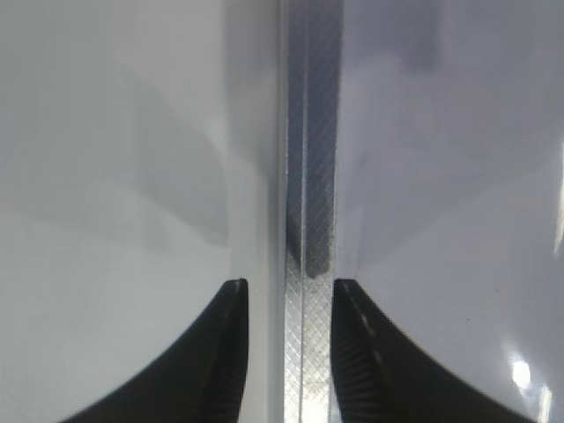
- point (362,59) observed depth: 141mm.
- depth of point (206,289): 152mm.
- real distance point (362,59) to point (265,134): 40mm.
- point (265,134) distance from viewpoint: 143mm.
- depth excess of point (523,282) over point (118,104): 37mm.
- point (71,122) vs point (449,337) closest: Point (71,122).
